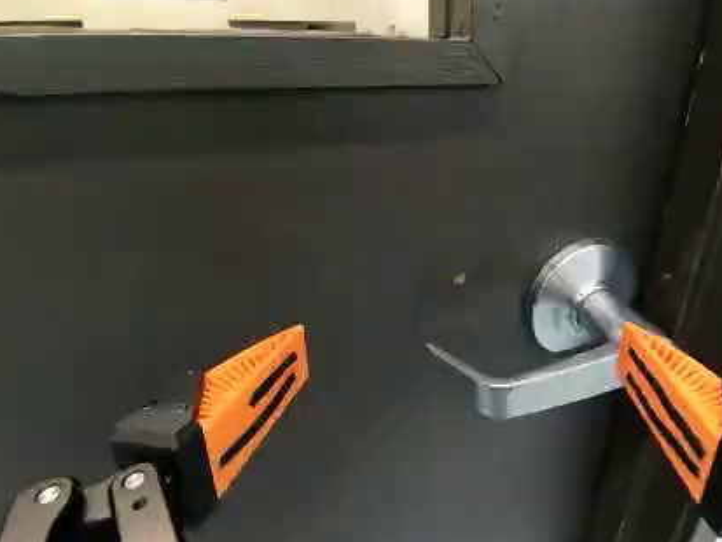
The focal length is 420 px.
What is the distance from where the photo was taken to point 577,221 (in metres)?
0.245

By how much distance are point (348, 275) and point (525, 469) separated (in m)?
0.240

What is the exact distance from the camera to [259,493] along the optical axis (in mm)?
282

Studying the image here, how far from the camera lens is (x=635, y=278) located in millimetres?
269

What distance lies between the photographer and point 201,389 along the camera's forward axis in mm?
149

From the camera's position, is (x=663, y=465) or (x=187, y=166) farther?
(x=663, y=465)

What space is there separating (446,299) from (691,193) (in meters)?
0.175

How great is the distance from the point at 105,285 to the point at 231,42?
0.120 metres

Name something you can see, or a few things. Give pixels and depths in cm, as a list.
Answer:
- silver lever handle (551, 385): 20.6 cm

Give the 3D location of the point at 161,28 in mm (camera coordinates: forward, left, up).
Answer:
(183, 80, 99)

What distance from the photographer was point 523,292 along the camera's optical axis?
0.260 metres

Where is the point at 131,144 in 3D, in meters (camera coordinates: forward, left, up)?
(0.190, 0.091, 0.053)

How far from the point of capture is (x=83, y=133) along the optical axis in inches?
7.30

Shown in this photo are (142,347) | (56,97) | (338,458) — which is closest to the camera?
(56,97)

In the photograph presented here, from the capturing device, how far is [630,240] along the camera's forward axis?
259 millimetres

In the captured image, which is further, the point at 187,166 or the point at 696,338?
the point at 696,338

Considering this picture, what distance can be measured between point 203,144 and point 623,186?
23.9 centimetres

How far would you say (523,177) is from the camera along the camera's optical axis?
0.225 metres
